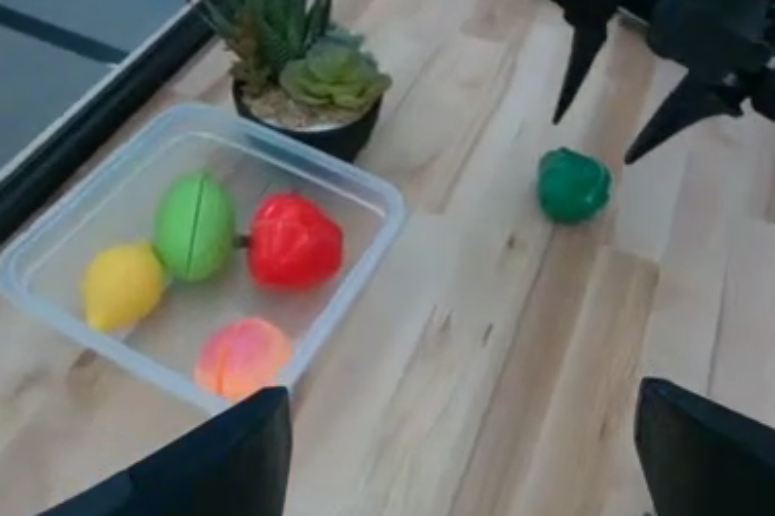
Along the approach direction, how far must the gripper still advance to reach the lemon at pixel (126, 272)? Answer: About 10.3 inches
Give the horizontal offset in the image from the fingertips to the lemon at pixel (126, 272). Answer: Left by 6.5 inches
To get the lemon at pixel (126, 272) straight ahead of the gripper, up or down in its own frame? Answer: Down
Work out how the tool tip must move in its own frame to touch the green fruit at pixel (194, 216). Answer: Left by 5.2 inches, then down by 1.4 inches, then forward by 11.4 inches
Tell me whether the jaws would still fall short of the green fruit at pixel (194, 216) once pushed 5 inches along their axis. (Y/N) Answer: Y
